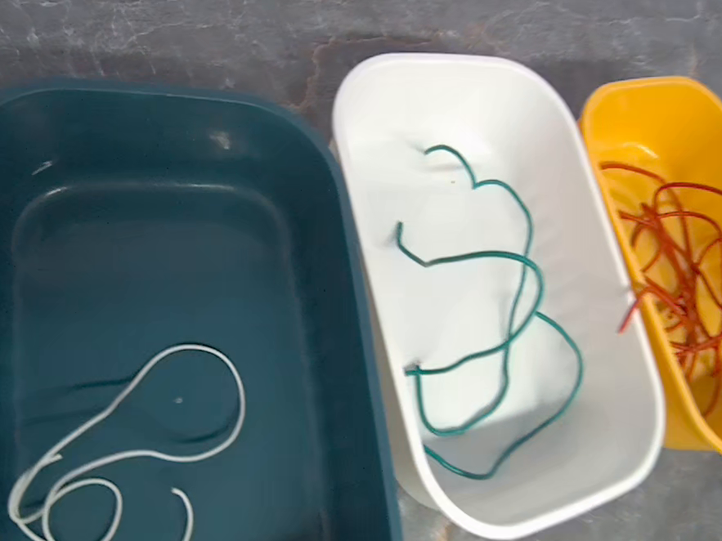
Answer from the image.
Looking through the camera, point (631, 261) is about 12.8 inches away.
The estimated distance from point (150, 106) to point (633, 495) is 14.3 inches.
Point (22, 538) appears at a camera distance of 9.2 inches.
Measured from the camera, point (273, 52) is 14.3 inches away.
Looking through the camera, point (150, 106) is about 10.2 inches away.
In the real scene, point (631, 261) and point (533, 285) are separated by 2.7 inches, point to point.
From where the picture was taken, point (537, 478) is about 12.1 inches away.
